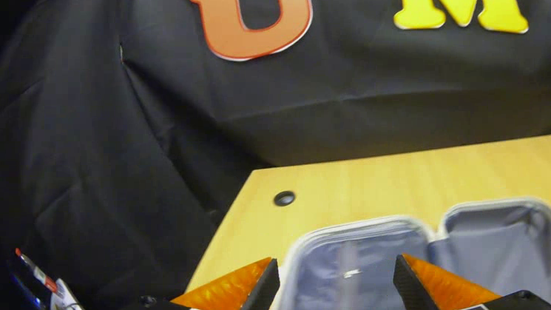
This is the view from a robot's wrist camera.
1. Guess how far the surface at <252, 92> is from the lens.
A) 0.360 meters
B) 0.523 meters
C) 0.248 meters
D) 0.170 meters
B
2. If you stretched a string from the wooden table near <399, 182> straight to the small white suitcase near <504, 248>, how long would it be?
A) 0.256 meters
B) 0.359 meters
A
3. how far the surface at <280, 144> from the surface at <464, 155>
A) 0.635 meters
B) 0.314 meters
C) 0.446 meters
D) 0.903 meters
C
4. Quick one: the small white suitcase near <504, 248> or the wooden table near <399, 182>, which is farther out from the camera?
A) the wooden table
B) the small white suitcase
A
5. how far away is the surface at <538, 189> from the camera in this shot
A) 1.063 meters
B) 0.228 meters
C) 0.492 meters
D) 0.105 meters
B
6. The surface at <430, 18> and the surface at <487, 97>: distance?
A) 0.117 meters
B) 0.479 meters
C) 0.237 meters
C
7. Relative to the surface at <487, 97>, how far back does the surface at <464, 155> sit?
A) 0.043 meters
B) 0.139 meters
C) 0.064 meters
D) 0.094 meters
C
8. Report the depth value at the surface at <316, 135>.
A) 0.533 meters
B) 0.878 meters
A
